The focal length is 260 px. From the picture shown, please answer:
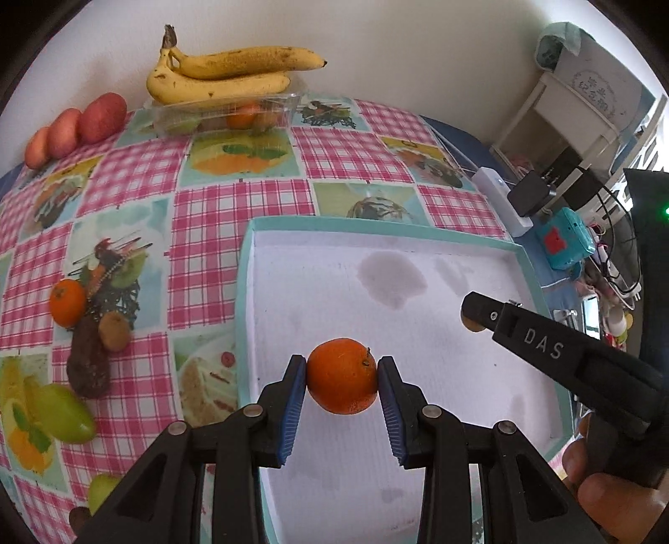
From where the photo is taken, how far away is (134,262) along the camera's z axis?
154 millimetres

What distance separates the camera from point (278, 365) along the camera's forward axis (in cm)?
15.5

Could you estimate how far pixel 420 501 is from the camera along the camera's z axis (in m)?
0.13

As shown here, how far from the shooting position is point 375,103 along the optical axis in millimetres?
365

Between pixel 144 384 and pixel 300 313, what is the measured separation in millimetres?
122

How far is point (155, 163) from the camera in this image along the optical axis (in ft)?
0.63

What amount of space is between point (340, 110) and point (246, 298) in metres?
0.34

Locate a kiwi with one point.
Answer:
[114,331]

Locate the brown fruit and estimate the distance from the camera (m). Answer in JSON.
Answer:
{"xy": [472, 324], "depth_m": 0.169}

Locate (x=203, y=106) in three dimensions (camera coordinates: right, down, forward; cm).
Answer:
(-14.0, -19.5, 18.6)

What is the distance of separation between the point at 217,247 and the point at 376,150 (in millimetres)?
229

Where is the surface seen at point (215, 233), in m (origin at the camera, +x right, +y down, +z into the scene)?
(-0.098, -0.049, 0.183)

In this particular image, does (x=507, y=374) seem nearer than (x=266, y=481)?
No

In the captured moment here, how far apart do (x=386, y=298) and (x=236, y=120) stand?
262 mm

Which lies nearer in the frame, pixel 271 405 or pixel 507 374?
pixel 271 405

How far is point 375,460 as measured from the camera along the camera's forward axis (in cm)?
14.2

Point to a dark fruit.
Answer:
(88, 368)

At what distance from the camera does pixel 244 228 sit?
0.19 m

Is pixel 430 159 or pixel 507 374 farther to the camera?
pixel 430 159

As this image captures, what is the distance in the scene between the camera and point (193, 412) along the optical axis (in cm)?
12.9
